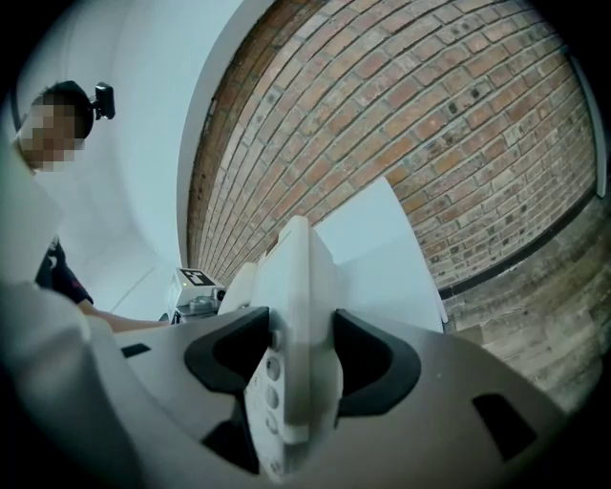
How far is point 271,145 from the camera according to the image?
0.48 m

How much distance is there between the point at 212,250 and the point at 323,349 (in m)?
1.37

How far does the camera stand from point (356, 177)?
448mm

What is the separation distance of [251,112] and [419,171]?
620mm

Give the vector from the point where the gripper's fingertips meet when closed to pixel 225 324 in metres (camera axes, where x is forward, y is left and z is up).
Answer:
(-0.045, 0.033, 0.011)

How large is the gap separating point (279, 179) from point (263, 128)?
0.20m

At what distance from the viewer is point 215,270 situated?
4.708 ft

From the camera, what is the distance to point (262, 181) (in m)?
0.59

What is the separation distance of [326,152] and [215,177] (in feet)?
1.94

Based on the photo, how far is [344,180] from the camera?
1.541 feet

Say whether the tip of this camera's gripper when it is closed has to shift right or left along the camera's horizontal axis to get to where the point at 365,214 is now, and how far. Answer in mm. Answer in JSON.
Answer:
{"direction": "right", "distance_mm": 155}

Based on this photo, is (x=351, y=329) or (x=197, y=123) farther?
(x=197, y=123)

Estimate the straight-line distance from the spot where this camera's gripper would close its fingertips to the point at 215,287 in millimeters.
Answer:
188

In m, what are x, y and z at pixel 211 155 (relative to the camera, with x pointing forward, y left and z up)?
(0.586, 0.466, 0.427)

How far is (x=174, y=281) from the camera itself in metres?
0.18

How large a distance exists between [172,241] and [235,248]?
76.6cm

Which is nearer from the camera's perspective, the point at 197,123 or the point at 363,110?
the point at 363,110

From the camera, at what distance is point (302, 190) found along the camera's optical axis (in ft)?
1.80

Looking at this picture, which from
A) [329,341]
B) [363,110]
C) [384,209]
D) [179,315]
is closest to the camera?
[329,341]

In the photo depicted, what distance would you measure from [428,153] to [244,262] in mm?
1182

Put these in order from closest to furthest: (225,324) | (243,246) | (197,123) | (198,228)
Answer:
1. (225,324)
2. (197,123)
3. (243,246)
4. (198,228)

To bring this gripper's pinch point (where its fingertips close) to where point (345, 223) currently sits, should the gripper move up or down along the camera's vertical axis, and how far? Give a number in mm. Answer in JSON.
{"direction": "up", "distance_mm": 101}

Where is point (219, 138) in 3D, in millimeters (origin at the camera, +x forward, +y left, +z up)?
(518, 390, 467)

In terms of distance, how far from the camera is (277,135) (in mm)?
449

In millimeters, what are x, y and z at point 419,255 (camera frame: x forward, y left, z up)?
(149, -139, -18)

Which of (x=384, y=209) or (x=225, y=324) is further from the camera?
(x=384, y=209)

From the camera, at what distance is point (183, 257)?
1370 millimetres
